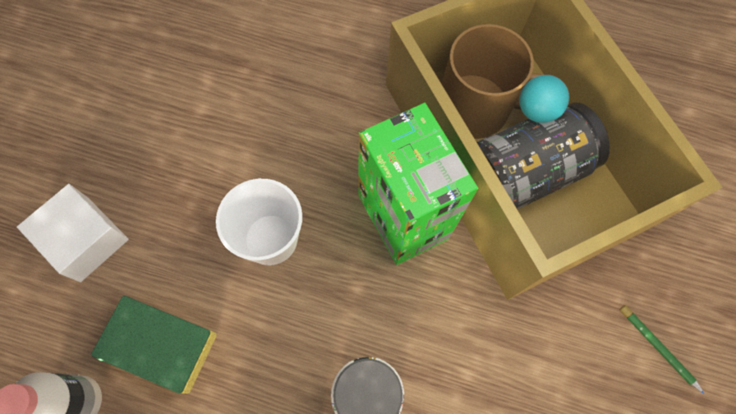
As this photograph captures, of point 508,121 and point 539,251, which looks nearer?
point 539,251

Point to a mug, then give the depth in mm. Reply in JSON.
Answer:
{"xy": [489, 71], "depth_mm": 659}

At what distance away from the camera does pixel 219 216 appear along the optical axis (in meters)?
0.534

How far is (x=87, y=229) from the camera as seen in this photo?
1.831 ft

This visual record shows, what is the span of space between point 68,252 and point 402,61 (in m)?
0.401

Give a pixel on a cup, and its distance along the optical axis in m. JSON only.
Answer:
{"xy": [259, 221], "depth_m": 0.609}

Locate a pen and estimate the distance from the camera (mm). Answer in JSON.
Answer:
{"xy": [660, 347], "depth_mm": 566}

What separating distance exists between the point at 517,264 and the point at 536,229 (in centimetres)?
11.0

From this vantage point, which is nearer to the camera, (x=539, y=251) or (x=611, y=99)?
(x=539, y=251)

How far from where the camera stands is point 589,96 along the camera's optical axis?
0.615m

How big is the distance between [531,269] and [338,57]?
0.367 m

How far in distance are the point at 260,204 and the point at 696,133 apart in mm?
534

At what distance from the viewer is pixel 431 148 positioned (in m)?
0.470

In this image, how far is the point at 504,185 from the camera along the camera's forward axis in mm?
549

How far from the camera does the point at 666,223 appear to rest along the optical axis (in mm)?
621

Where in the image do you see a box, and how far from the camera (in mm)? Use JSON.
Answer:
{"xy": [72, 233], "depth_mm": 556}

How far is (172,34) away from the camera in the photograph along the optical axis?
2.279ft

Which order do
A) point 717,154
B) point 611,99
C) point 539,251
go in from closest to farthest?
point 539,251 < point 611,99 < point 717,154

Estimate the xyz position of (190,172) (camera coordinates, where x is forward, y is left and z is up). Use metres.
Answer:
(0.632, 0.208, 0.041)

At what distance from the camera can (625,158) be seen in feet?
1.973

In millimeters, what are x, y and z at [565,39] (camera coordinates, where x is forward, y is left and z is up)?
(612, -225, 191)
